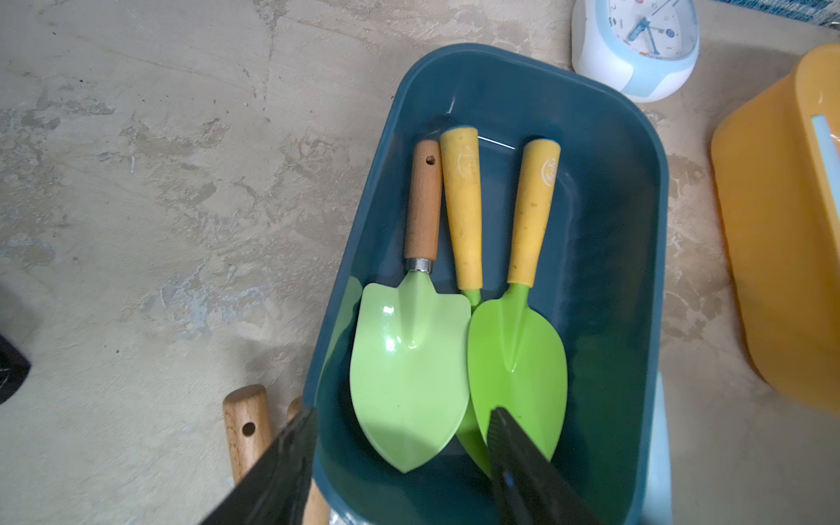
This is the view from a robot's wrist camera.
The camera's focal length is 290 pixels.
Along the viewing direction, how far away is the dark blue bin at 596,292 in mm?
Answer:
Around 187 mm.
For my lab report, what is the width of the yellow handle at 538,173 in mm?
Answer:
Just about 22 mm.
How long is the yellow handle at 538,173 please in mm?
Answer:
around 98 mm
